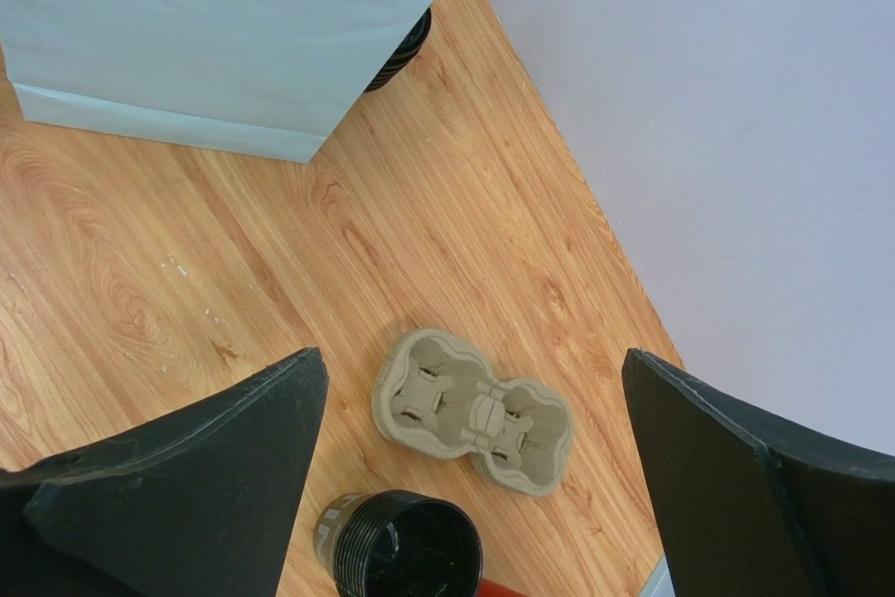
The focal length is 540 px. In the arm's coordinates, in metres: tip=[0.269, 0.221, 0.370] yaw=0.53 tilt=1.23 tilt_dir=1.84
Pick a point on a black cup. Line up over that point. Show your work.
Black cup: pixel (398, 541)
Spot straight below the gripper: (226, 412)
Error right in the image ~ 0.130 m
Error up in the image ~ -0.102 m
Image right, in the arm's axes = (cos(yaw), sin(yaw)) = (cos(0.53), sin(0.53)) = (0.863, 0.506)
Image up, in the arm's axes = (-sin(yaw), cos(yaw)) = (-0.506, 0.863)
Move = error right * image right + error up * image up = 0.130 * (0.863, 0.506) + (-0.102) * (-0.506, 0.863) = (0.164, -0.022) m
Goal = tip + move = (0.269, 0.221) + (0.164, -0.022) = (0.433, 0.199) m
Distance to move = sqrt(0.164**2 + (-0.022)**2) = 0.165 m
Lined up to begin with (within 0.02 m)? 0.165 >= 0.02, so no
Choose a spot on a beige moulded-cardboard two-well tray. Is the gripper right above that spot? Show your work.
Beige moulded-cardboard two-well tray: pixel (453, 411)
Spot straight below the gripper: (226, 412)
Error right in the image ~ 0.190 m
Error up in the image ~ 0.004 m
Image right, in the arm's axes = (cos(yaw), sin(yaw)) = (cos(0.53), sin(0.53)) = (0.863, 0.506)
Image up, in the arm's axes = (-sin(yaw), cos(yaw)) = (-0.506, 0.863)
Move = error right * image right + error up * image up = 0.190 * (0.863, 0.506) + 0.004 * (-0.506, 0.863) = (0.162, 0.100) m
Goal = tip + move = (0.269, 0.221) + (0.162, 0.100) = (0.431, 0.321) m
Distance to move = sqrt(0.162**2 + 0.100**2) = 0.190 m
Lined up (within 0.02 m)? 0.190 >= 0.02, so no
